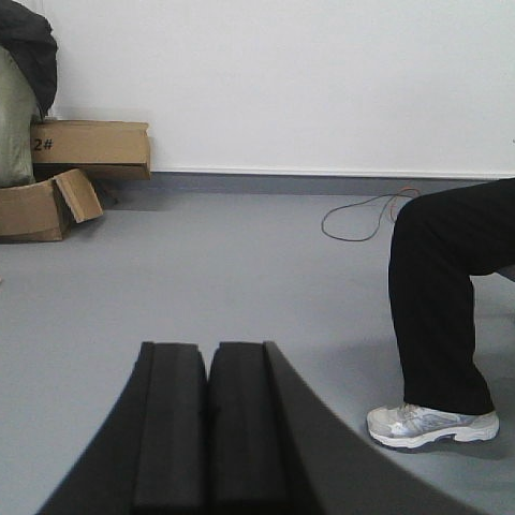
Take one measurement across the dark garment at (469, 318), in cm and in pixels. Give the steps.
Physical span ≈ 50.5 cm
Opposite edges: (469, 187), (469, 413)
Span in pixels = 413 − 187 = 226 px
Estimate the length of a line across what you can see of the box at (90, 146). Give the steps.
Physical span ≈ 24.5 cm
Opposite edges: (89, 176), (91, 121)
Span in pixels = √((91 − 89)² + (176 − 121)²) = 55 px
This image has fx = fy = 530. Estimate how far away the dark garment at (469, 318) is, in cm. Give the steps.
Depth = focal length × physical span ÷ span in pixels = 530 × 50.5 ÷ 226 = 118.4 cm
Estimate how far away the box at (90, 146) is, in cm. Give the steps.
Depth = focal length × physical span ÷ span in pixels = 530 × 24.5 ÷ 55 = 236.1 cm
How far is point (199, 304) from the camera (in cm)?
175.1
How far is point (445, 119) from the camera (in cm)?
241.0
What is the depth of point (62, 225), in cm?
214.8
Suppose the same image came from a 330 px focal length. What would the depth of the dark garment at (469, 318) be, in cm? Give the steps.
Depth = focal length × physical span ÷ span in pixels = 330 × 50.5 ÷ 226 = 73.7 cm
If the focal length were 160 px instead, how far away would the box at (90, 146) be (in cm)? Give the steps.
Depth = focal length × physical span ÷ span in pixels = 160 × 24.5 ÷ 55 = 71.3 cm
